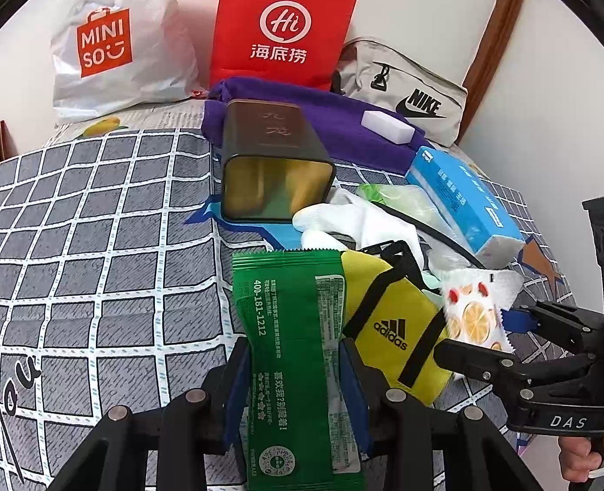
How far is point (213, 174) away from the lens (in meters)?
0.237

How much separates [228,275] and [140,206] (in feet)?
0.345

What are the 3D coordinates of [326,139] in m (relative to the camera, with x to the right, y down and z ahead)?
(0.028, -0.125, 0.293)

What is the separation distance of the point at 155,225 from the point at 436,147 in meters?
0.579

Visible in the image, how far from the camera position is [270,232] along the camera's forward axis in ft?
0.684

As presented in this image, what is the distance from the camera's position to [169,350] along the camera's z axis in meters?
0.124

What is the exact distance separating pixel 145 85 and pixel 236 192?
0.974 ft

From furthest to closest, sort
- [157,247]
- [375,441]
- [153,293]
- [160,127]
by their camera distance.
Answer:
[160,127]
[157,247]
[153,293]
[375,441]

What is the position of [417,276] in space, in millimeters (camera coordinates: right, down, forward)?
(79, 20, 170)

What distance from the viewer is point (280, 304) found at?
0.118 metres

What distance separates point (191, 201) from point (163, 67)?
0.896 ft

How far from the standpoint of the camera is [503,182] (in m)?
0.608

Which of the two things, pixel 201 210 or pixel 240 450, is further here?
pixel 201 210

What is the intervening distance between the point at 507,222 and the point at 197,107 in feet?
1.474

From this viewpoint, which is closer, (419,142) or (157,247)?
(157,247)

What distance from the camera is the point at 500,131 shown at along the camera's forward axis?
1.897 feet

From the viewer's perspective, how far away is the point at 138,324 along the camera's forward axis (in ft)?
0.418

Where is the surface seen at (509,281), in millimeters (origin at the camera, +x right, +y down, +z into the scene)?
(168, 23, 167)

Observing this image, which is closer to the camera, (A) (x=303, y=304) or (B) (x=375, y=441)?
(B) (x=375, y=441)

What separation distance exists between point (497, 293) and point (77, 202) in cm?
36.8

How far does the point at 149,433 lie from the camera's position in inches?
2.18

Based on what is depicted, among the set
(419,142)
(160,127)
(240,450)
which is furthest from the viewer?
(419,142)

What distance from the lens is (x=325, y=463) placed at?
90mm
